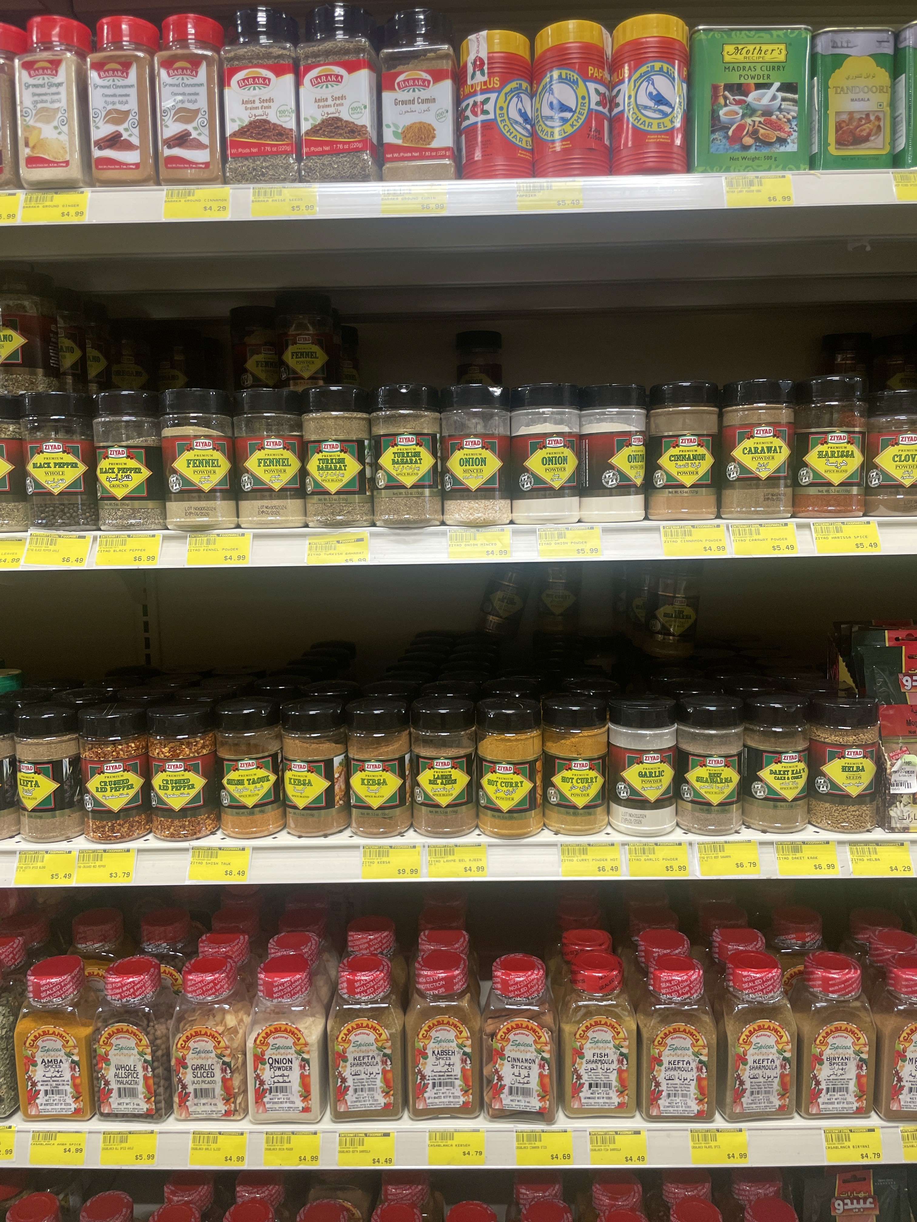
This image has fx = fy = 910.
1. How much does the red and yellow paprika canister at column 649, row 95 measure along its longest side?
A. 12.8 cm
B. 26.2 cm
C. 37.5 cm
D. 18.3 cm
A.
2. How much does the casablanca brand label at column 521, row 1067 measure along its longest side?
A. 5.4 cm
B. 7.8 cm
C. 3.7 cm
B.
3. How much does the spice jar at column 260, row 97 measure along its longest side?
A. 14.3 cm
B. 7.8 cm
A.
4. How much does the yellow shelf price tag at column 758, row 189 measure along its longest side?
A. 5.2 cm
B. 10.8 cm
A.
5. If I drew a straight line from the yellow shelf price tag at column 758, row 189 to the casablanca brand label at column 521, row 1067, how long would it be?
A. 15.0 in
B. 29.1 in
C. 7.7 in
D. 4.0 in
B.
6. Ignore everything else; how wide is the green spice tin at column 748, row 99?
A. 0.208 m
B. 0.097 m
B.
